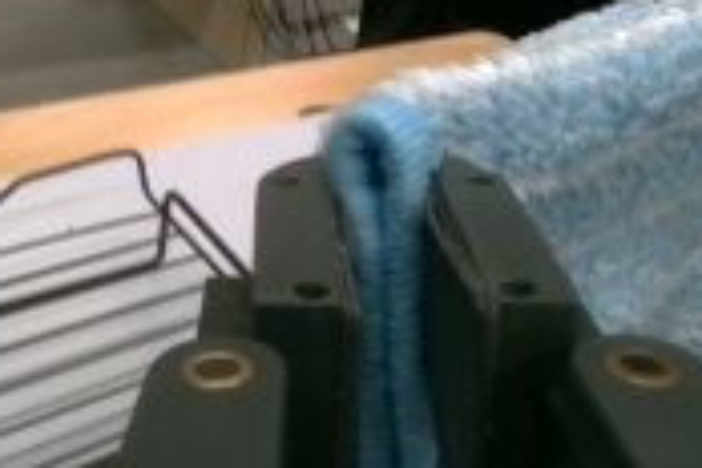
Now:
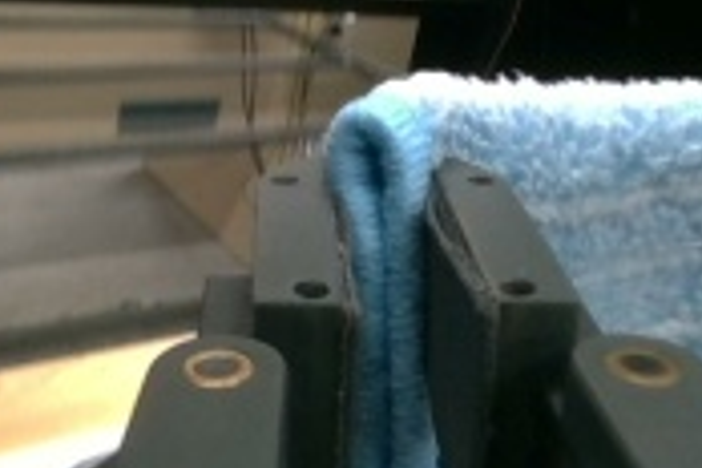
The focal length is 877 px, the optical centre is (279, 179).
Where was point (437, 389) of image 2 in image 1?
on the gripper
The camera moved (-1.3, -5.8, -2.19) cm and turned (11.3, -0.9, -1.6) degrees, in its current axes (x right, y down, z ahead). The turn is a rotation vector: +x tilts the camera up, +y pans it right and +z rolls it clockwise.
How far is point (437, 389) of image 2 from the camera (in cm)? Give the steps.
In image 1: it moves with the camera, so can't triangulate
Depth ≈ 8.8 cm
